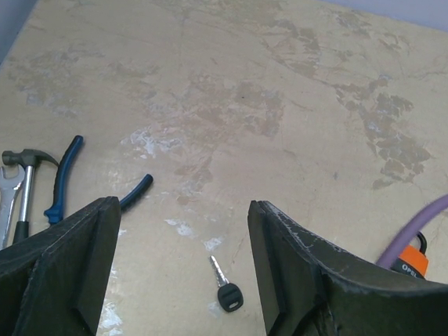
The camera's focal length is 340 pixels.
sideways move needed to align with the orange padlock? Give it in inches.
right: 10.2 inches
What is the separation between the fingertips and the steel wrench? Give it in inches.
12.8 inches
Camera-to-small key range? Give it in inches.
14.7 inches
Teleop check — nudging the hand 1 inch forward, would it still be short of the orange padlock?
yes
In the left-right direction, how far is the small key from the fingers? Give it in inches.
right: 1.5 inches
